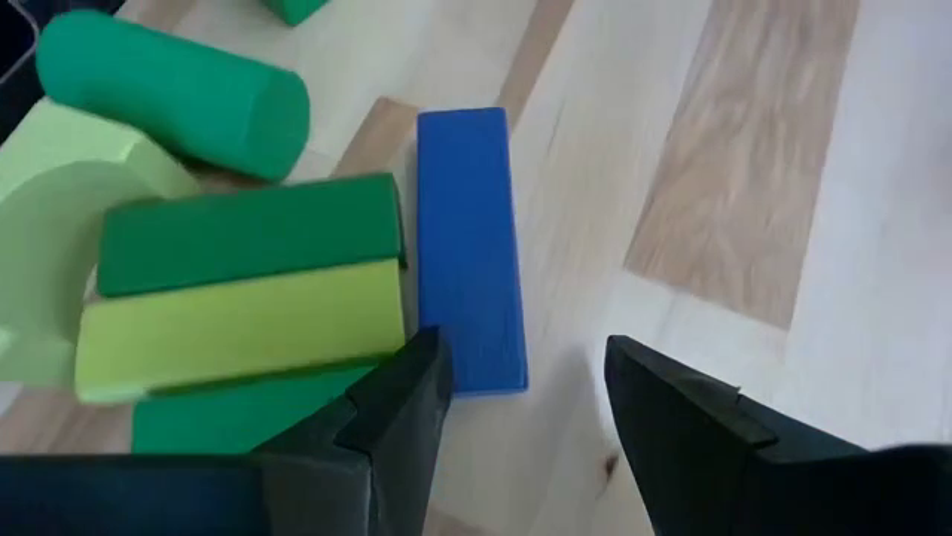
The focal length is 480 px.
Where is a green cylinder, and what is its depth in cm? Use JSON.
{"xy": [164, 97], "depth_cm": 11.0}
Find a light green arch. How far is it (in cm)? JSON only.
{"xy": [45, 194], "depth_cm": 10.9}
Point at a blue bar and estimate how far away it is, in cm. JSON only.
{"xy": [469, 244], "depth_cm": 11.5}
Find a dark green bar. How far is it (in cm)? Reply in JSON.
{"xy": [244, 231], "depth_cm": 11.1}
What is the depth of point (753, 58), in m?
0.145
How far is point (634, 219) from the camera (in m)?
0.129
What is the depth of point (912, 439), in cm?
11.3
